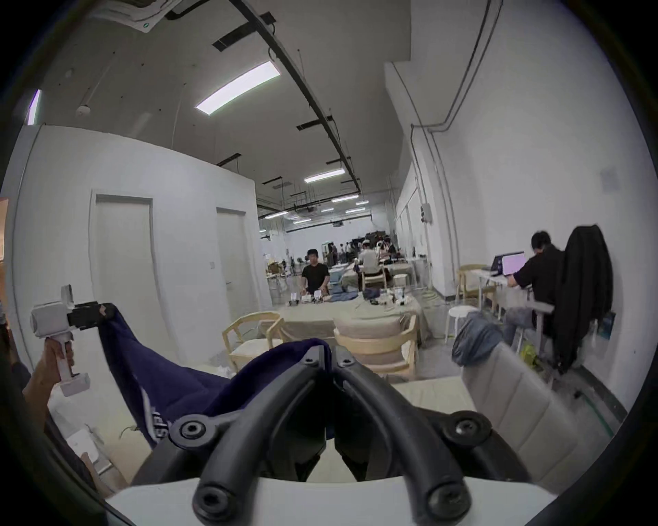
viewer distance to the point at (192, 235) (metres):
2.35
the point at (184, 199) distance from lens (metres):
2.22
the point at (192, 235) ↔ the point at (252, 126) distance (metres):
4.28
